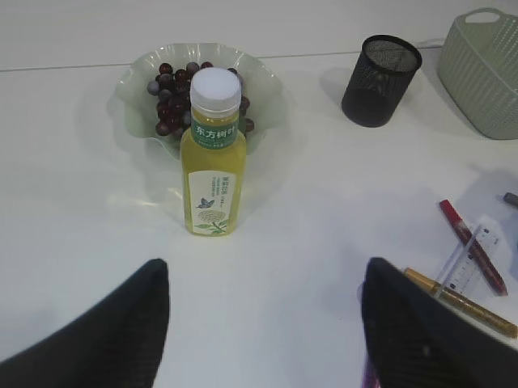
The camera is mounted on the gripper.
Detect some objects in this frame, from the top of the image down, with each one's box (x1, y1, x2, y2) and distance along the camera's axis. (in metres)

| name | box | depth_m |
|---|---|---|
| green plastic basket | [439, 8, 518, 140] | 0.580 |
| black mesh pen holder | [342, 35, 422, 127] | 0.596 |
| dark grape bunch | [146, 61, 255, 140] | 0.518 |
| yellow tea bottle | [180, 68, 246, 236] | 0.349 |
| red marker pen | [439, 200, 507, 296] | 0.475 |
| brown marker pen | [404, 268, 518, 338] | 0.442 |

